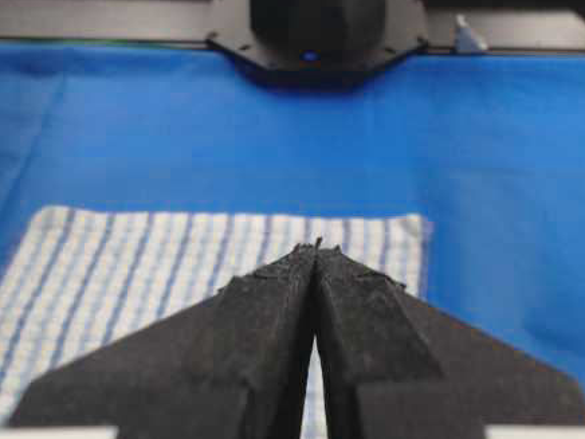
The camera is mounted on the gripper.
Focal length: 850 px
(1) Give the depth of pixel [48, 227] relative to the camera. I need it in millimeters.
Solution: Roughly 543 mm.
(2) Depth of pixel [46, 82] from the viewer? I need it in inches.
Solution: I'd say 26 in.
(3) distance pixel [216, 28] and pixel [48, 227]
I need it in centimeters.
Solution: Close to 24 cm.
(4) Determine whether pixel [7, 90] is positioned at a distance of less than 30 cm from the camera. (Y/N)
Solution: N
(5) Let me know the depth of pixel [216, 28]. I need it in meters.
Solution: 0.69 m from the camera.
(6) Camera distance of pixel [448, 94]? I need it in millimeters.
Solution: It's roughly 658 mm from the lens.
